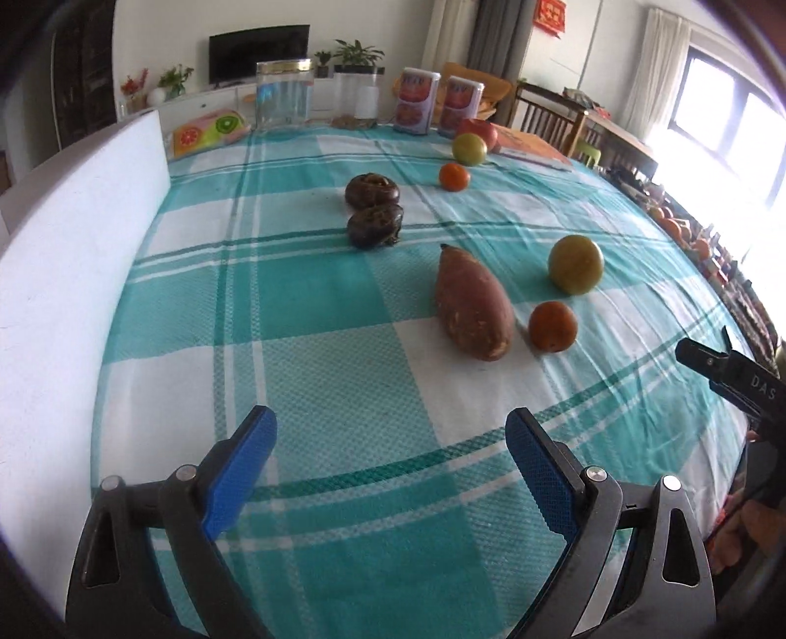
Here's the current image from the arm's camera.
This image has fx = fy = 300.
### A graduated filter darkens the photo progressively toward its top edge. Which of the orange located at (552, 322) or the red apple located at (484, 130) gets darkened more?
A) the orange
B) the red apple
B

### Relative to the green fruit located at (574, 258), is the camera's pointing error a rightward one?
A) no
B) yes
A

